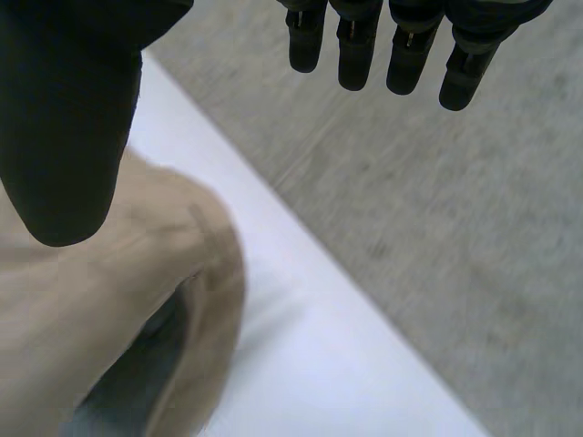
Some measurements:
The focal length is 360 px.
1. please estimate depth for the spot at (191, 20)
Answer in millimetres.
Around 727 millimetres.
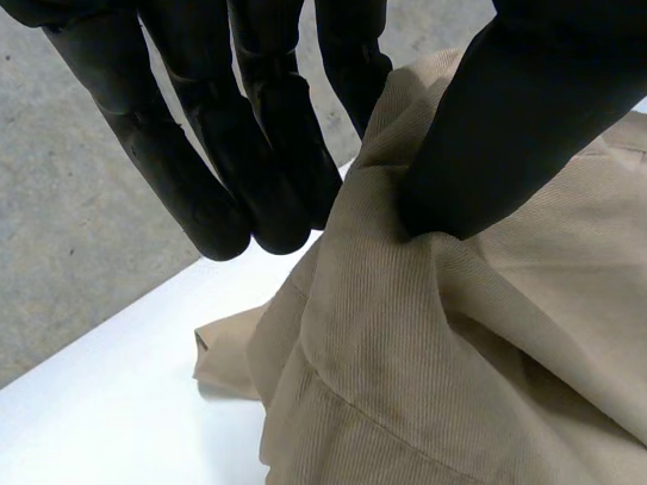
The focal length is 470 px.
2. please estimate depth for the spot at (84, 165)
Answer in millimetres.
Around 597 millimetres.
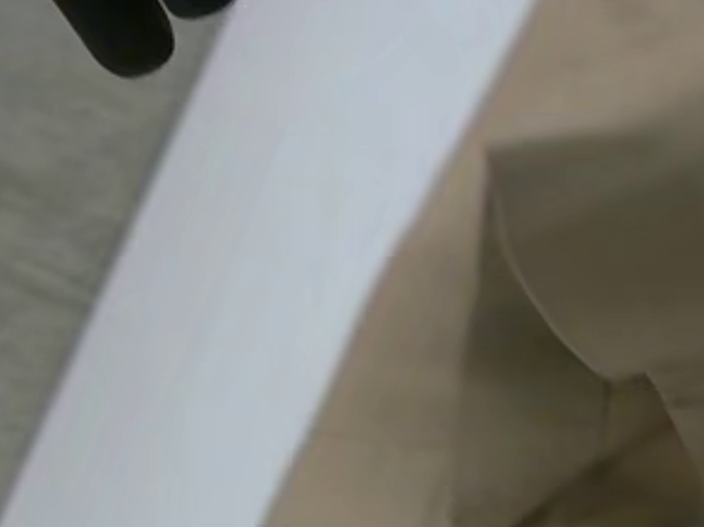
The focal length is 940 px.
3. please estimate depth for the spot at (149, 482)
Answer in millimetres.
Around 480 millimetres.
